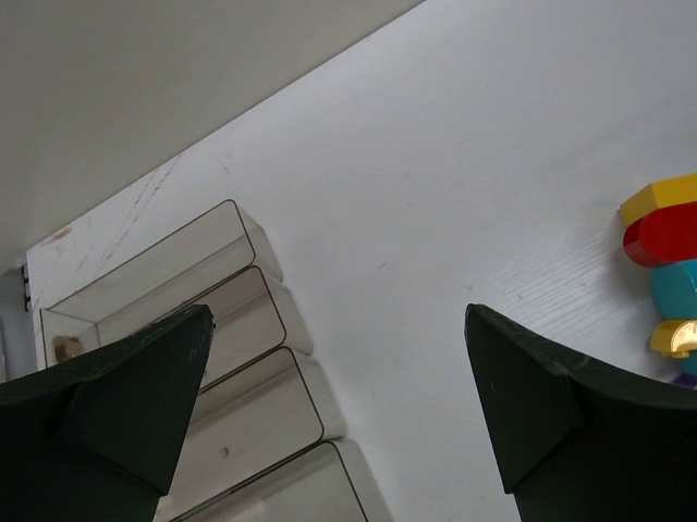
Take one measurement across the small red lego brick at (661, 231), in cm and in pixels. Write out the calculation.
Real size ≈ 3.8 cm
Opposite edges: (657, 209), (668, 264)
Size in the image = √((668 − 657)² + (264 − 209)²) = 56 px
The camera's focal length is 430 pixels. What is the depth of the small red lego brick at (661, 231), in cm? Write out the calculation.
Distance = focal length × real size ÷ size in the image = 430 × 3.8 ÷ 56 = 29.2 cm
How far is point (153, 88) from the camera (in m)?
0.45
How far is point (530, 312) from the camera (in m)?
0.35
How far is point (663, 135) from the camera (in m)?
0.36
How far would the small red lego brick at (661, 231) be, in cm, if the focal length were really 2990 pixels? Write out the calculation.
Distance = focal length × real size ÷ size in the image = 2990 × 3.8 ÷ 56 = 202.9 cm
